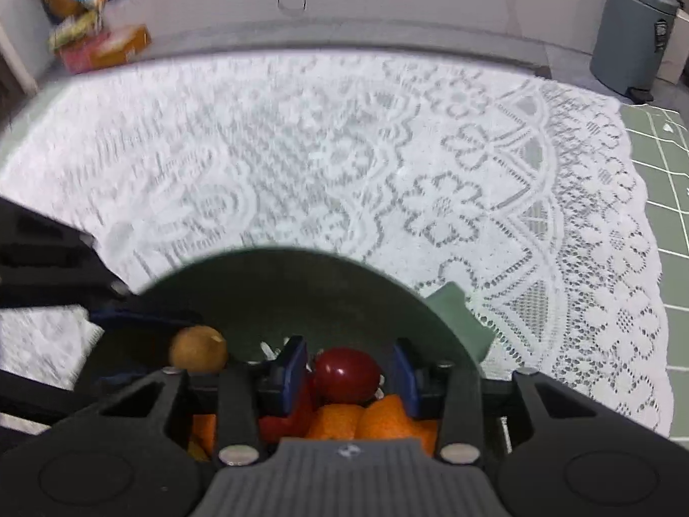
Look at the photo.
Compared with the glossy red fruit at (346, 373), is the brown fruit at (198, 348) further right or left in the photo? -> left
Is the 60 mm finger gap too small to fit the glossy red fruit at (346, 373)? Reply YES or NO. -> NO
